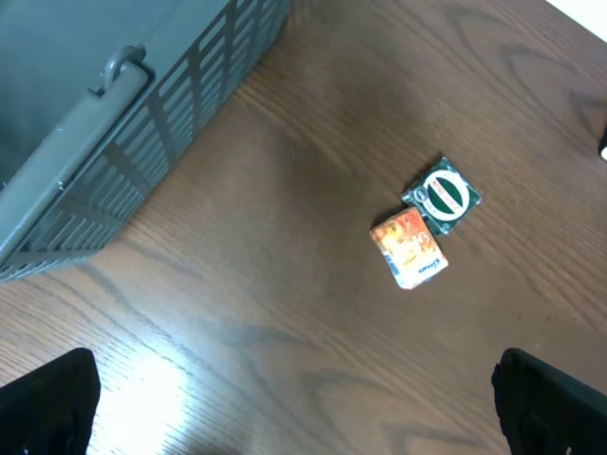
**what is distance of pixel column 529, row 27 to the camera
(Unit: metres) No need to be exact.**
0.54 m.

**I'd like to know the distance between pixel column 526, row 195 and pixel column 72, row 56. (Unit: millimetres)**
541 mm.

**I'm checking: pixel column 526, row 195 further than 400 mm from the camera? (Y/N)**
Y.

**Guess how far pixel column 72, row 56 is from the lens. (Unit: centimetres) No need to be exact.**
42 cm.

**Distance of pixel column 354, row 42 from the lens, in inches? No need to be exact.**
19 in.

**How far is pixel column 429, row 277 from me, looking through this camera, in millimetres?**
441 mm.

